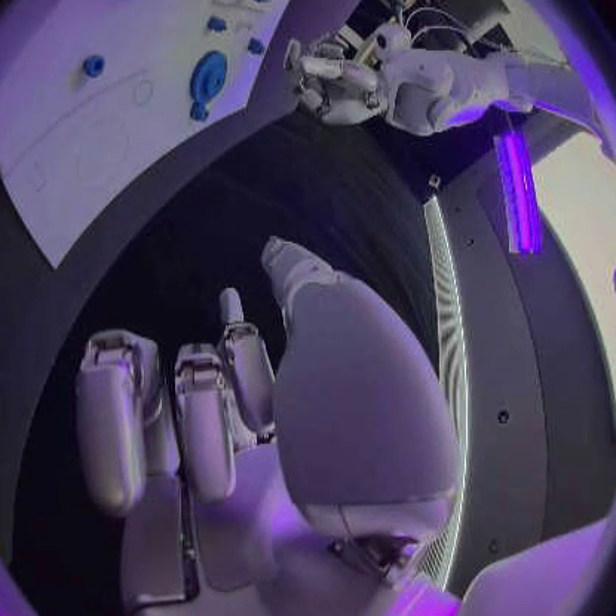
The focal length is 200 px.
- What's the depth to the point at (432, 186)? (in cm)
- Around 235.2 centimeters.
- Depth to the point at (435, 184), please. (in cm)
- I'd say 231.7 centimeters.
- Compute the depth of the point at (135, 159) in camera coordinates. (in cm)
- It's about 15.6 centimeters away.
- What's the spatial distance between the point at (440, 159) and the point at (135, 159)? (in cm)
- Roughly 303.8 centimeters in a straight line.
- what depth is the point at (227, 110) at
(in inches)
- It's roughly 10.9 inches from the lens.
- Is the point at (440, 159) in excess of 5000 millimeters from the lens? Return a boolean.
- false
